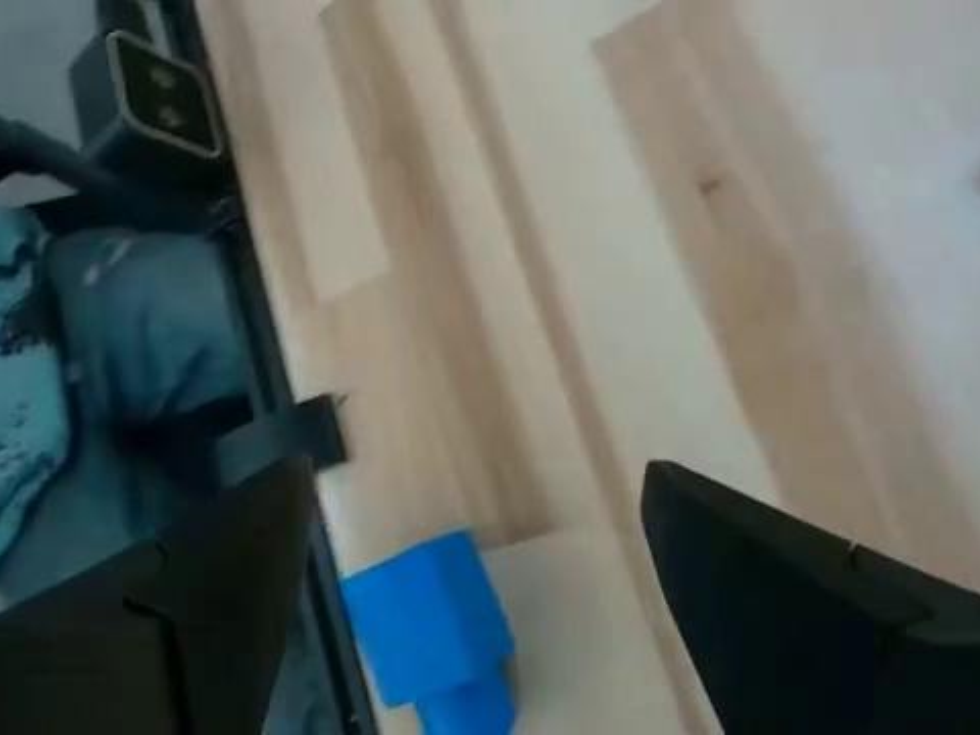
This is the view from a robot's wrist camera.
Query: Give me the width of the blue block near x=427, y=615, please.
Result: 1.6 inches.
